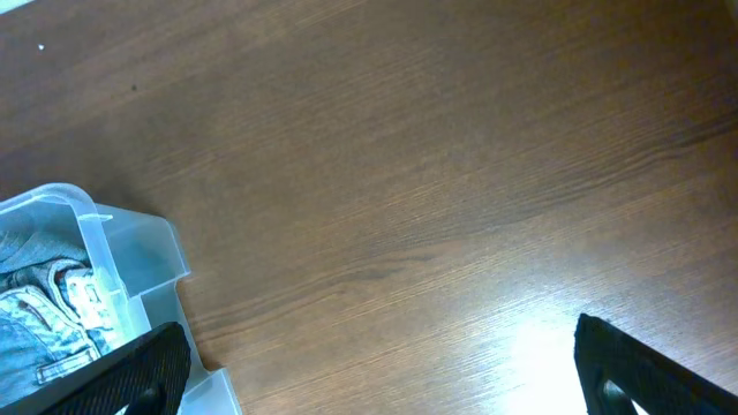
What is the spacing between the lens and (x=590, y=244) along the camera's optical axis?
37.3cm

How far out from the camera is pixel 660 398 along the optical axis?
0.061 metres

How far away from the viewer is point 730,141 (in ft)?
1.219

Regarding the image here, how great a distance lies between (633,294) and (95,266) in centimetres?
46.8

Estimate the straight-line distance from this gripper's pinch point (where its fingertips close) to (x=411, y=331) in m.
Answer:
0.299

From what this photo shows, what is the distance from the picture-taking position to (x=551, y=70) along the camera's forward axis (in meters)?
0.383

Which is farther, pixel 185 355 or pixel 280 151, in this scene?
pixel 280 151

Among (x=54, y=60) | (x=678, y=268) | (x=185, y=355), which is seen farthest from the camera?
(x=54, y=60)

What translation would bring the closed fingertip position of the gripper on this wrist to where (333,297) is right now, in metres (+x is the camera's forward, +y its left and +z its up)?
(0.286, 0.032, -0.059)

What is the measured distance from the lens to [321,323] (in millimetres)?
380

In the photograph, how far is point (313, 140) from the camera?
0.390 m

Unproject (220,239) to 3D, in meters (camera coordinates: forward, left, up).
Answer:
(0.389, 0.151, -0.034)

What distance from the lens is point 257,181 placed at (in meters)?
0.390

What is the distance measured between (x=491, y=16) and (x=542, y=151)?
5.94 inches

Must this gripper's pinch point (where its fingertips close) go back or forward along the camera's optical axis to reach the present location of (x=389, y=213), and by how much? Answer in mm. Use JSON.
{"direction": "forward", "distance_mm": 288}

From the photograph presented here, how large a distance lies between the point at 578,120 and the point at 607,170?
5.8 cm

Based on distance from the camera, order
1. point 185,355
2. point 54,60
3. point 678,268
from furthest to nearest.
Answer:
point 54,60 → point 678,268 → point 185,355

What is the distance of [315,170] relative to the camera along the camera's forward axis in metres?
0.388

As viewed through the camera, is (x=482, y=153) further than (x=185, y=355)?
Yes

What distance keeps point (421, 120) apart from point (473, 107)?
2.16 inches

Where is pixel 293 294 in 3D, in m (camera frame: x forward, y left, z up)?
(0.383, 0.074, -0.091)

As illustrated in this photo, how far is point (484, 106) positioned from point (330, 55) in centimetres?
17.0

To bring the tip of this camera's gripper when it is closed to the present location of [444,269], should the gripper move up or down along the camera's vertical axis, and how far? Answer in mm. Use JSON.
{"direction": "down", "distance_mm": 29}

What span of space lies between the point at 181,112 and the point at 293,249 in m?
0.190

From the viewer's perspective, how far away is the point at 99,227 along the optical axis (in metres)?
0.258

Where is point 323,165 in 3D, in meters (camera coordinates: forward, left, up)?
(0.388, 0.044, 0.042)

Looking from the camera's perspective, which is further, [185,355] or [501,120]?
[501,120]
